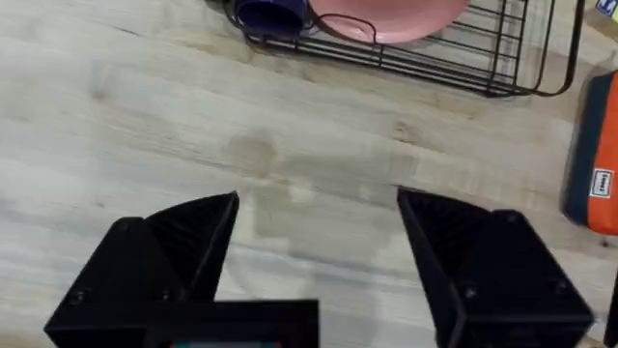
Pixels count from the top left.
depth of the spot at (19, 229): 41.4 cm
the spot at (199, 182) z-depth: 43.6 cm
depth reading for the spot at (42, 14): 41.7 cm
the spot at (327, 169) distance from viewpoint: 45.4 cm
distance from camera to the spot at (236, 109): 44.1 cm
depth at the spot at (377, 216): 46.1 cm
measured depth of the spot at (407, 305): 46.5 cm
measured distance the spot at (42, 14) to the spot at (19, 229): 25.5 cm
